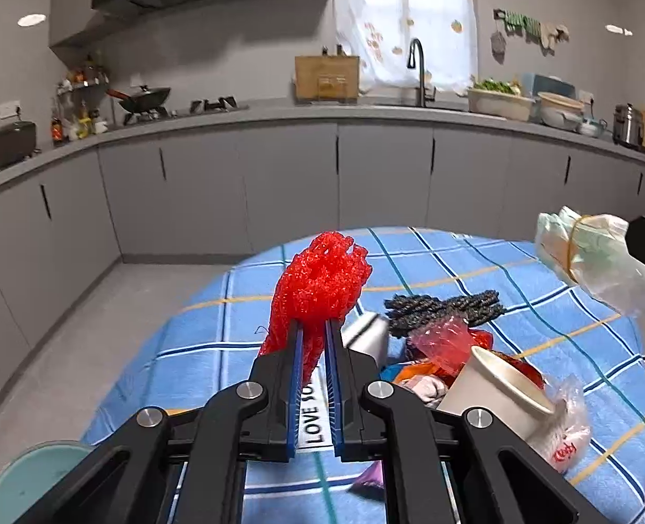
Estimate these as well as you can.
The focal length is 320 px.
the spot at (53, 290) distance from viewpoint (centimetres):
104.8
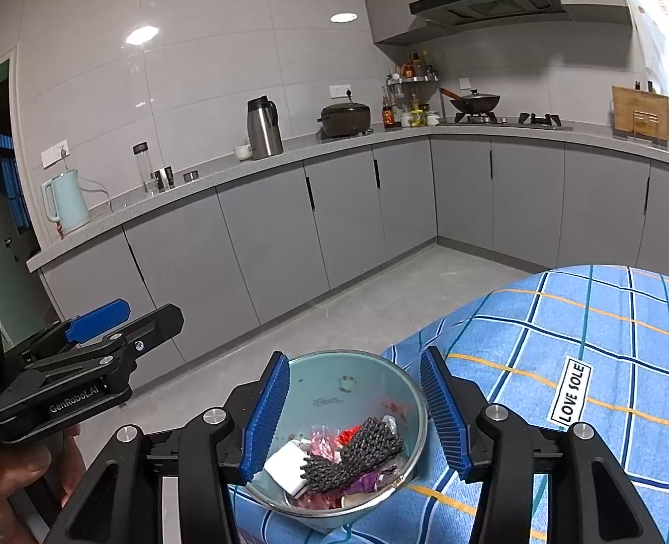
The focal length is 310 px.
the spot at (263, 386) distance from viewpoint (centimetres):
9.5
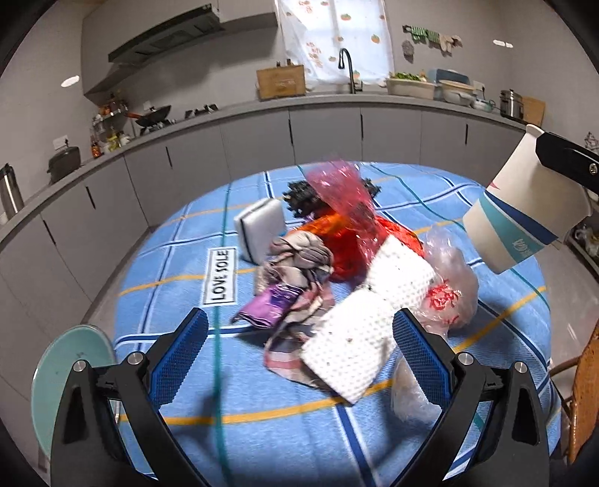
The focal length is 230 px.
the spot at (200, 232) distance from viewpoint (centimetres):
30.9
